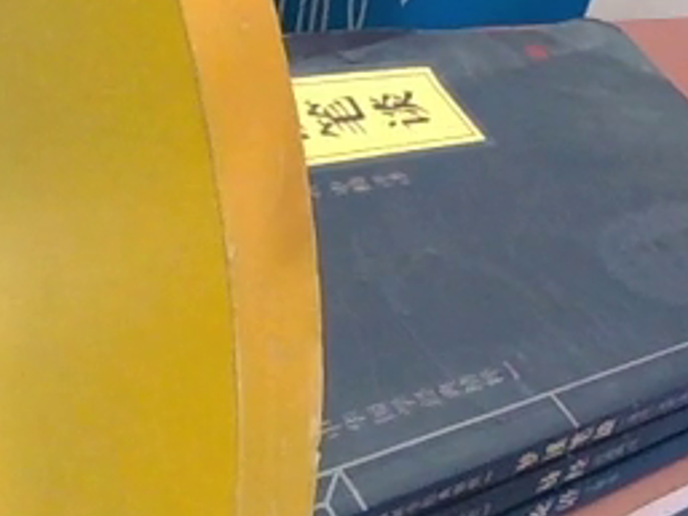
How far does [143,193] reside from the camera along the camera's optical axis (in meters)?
0.148

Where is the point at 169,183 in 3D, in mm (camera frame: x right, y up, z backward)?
(-21, 10, -140)

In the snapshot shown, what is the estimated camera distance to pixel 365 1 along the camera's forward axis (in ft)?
2.062

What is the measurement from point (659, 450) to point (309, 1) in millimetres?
442

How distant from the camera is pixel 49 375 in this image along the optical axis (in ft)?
0.651

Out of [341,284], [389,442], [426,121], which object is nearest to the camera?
[389,442]

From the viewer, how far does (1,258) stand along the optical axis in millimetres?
210

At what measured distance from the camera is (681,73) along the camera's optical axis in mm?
397

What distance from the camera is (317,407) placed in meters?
0.143

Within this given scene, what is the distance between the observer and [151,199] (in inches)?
5.75

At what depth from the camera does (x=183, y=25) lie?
0.129 metres

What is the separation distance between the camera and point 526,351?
8.49 inches

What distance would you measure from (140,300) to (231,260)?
3.0cm

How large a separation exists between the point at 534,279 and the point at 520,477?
0.051m

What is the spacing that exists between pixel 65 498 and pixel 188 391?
0.069 m

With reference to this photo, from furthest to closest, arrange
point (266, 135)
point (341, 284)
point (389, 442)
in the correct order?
point (341, 284)
point (389, 442)
point (266, 135)

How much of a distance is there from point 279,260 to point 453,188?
0.412 ft

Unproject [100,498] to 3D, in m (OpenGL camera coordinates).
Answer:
(-0.040, -0.040, -0.188)

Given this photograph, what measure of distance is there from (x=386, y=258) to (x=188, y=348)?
0.296 feet

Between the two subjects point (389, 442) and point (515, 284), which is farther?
point (515, 284)

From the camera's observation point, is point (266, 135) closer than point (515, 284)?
Yes

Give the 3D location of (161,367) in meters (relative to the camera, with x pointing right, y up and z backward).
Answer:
(-0.025, -0.015, -0.154)
